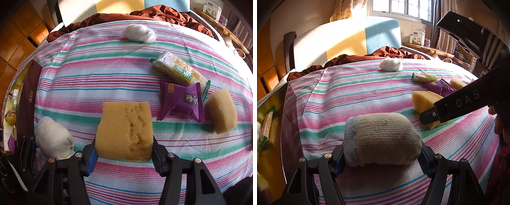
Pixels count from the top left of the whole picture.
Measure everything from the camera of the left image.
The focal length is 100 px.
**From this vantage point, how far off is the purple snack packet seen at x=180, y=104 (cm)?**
I'd estimate 10.1 centimeters.

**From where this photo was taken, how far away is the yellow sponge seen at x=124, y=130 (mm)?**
96 millimeters, roughly.

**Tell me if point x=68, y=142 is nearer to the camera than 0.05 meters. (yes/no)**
No.

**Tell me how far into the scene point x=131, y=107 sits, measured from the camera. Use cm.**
10.9 centimeters or so.

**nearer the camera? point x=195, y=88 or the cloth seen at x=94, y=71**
Should be point x=195, y=88.

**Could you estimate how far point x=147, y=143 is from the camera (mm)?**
It's 93 millimeters away.

